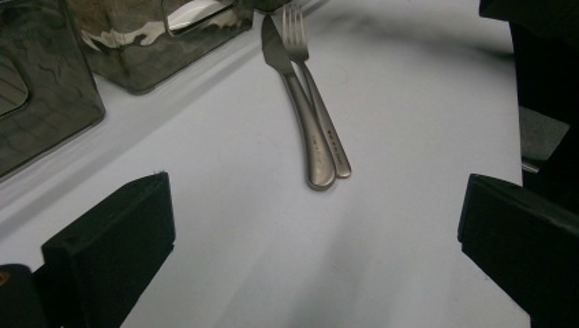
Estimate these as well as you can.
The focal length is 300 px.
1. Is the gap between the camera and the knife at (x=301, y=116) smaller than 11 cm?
No.
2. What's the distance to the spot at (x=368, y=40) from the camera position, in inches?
That's 12.5 in.
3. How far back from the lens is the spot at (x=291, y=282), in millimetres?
About 142 mm.
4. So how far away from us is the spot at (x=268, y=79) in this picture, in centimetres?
24.6 cm from the camera.
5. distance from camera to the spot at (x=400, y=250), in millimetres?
Looks like 162 mm.
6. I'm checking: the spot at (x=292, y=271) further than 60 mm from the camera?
Yes.
